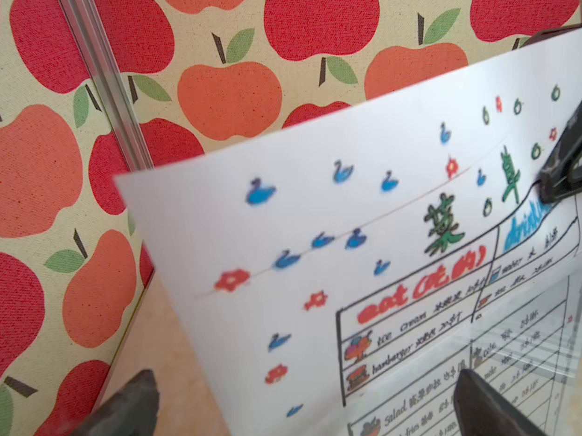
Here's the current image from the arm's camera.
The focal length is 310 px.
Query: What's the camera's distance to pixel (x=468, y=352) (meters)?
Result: approximately 0.161 meters
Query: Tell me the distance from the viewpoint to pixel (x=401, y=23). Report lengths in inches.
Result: approximately 19.6 inches
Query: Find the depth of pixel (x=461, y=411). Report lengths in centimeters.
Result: approximately 9.0 centimeters
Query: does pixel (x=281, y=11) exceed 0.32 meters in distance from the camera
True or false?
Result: true
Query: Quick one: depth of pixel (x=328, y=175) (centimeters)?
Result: approximately 9.2 centimeters
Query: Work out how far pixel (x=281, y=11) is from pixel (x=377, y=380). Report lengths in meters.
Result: approximately 0.519 meters
